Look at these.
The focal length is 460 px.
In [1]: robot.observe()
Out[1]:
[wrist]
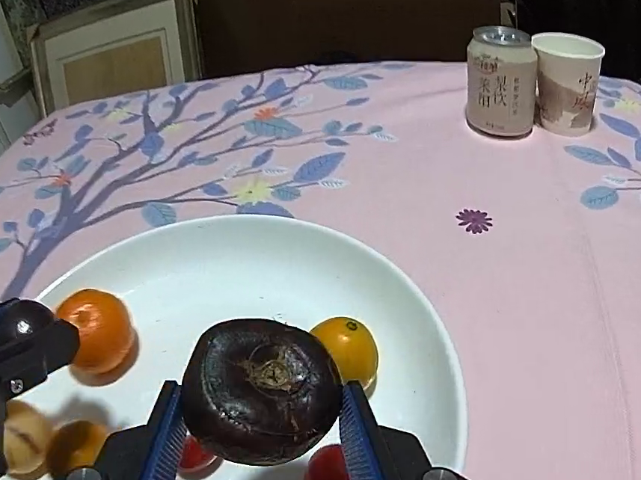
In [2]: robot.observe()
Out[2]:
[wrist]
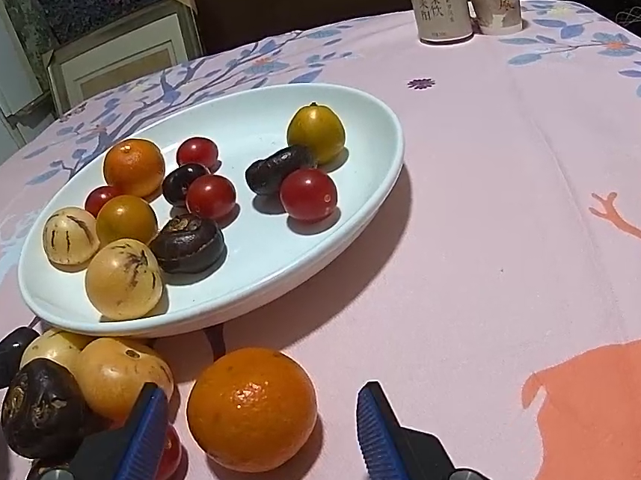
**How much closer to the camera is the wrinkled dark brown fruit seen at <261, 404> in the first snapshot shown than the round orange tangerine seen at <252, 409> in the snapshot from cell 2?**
3.0 cm

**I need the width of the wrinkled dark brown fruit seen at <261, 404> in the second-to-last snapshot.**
4.1 cm

